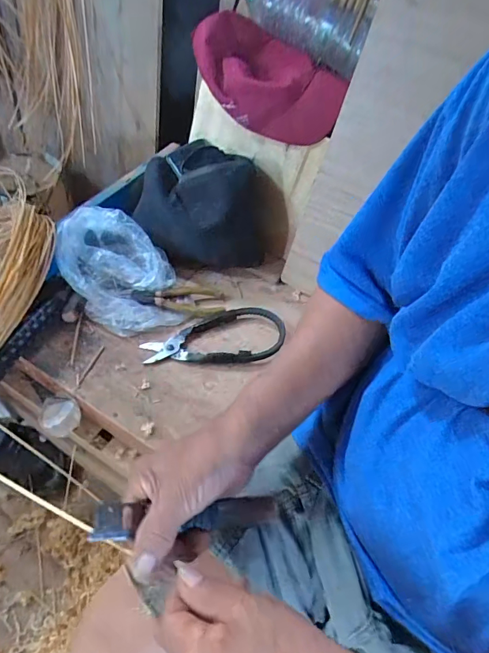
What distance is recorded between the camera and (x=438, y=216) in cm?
25.6

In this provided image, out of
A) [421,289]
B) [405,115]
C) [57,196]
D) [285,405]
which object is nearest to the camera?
[421,289]

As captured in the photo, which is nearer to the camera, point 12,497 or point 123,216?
point 123,216

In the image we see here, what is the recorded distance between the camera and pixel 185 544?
29.9 centimetres

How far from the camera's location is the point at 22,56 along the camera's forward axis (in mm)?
875

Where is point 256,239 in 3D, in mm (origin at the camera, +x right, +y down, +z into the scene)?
(21, -157, 752)

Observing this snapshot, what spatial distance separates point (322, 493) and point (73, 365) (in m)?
0.40

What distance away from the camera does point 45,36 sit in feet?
2.71

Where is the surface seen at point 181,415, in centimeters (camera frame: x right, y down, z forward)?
(-8.7, 12.3, 56.8)

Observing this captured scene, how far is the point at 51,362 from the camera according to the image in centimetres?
59.4

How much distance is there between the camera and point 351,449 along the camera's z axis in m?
0.37

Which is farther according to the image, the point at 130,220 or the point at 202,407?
the point at 130,220

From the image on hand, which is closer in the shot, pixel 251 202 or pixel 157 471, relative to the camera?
pixel 157 471

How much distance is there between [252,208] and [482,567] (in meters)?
0.58

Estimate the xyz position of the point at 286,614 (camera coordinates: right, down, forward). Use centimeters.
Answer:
(2.6, 17.6, 25.3)

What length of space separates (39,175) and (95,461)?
70.5 cm

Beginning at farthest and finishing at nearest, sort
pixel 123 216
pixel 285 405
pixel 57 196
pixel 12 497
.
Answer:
pixel 57 196 > pixel 12 497 > pixel 123 216 > pixel 285 405

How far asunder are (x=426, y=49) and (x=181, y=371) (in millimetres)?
528

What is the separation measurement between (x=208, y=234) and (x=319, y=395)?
409 mm

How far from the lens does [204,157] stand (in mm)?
676

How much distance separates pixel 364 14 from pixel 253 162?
0.25 metres

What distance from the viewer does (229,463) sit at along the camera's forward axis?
0.31 m

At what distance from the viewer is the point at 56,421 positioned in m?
0.58
